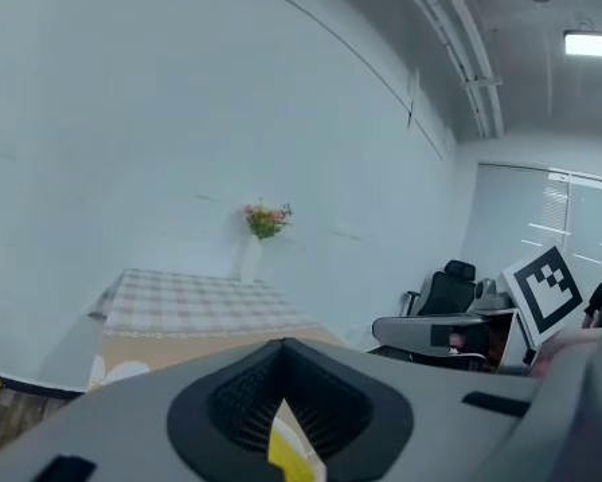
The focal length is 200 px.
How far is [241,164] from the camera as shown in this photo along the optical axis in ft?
2.485

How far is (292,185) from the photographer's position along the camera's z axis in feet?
3.004

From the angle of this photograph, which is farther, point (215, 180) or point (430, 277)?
point (430, 277)

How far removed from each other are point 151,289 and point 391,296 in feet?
6.017

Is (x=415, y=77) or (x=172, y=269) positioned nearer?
(x=172, y=269)

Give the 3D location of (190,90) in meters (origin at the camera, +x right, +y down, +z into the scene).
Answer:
(-0.388, -0.555, 0.573)

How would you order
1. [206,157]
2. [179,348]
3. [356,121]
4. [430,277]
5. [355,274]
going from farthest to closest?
[430,277]
[355,274]
[356,121]
[206,157]
[179,348]

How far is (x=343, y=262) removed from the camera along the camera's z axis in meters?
1.248

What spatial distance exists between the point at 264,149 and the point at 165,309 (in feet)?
2.281

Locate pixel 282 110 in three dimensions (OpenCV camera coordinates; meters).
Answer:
(-0.069, -0.575, 0.803)

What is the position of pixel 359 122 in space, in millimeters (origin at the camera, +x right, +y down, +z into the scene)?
(351, -687, 1083)

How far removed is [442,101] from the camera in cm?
181.1

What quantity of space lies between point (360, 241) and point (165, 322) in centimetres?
116.2

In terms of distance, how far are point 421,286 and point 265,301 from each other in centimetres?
216.4

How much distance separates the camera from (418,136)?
5.001 feet

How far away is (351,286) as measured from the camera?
1358 mm

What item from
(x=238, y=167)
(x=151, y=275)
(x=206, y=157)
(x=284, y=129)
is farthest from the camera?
(x=284, y=129)

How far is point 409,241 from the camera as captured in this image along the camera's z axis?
1.732 metres

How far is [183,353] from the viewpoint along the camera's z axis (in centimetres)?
32.9

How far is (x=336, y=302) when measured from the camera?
4.287 feet

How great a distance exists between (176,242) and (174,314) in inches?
13.06

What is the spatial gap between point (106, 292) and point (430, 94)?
2.818 meters

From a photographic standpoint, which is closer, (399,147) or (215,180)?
(215,180)
